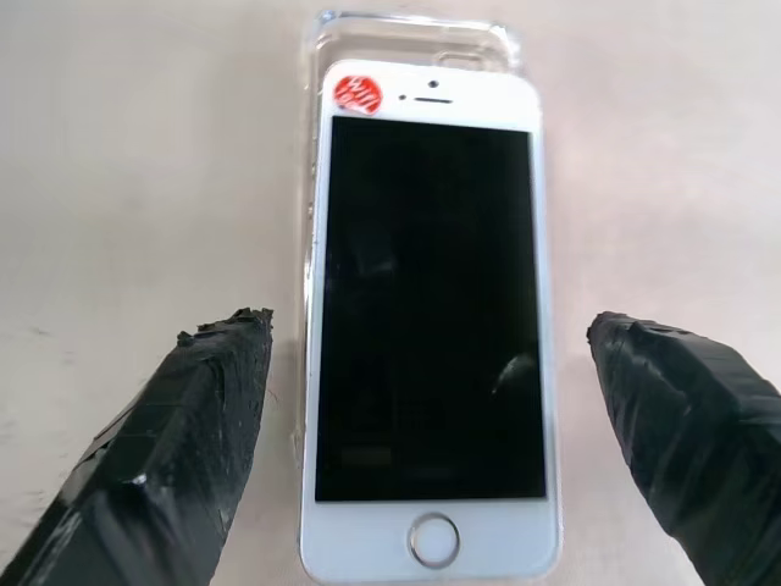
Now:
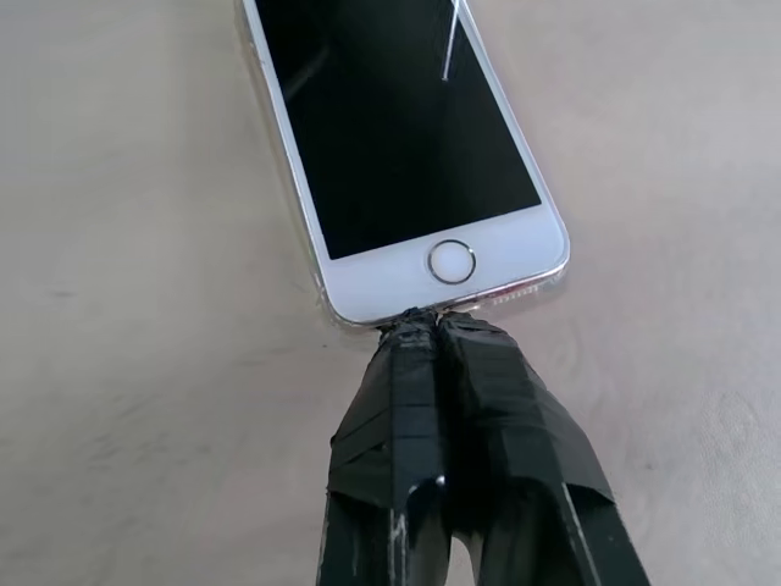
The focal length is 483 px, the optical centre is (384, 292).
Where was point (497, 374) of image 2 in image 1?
on the gripper
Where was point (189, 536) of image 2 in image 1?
out of view
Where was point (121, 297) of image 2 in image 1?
[91, 382]
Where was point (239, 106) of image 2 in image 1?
[274, 210]
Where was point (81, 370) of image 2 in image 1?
[25, 449]
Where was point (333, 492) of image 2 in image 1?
on the gripper
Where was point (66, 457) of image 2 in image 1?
out of view
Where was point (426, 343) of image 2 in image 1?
on the gripper
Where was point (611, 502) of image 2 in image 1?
on the gripper
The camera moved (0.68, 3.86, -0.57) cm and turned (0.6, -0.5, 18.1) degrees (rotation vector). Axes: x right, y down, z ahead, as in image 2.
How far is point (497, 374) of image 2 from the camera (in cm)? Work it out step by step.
Match in image 1: it moves with the camera, so can't triangulate
Depth by eye ≈ 6.8 cm
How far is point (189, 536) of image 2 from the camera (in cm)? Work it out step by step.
Match in image 1: out of view, so can't triangulate
Depth by eye ≈ 9.8 cm
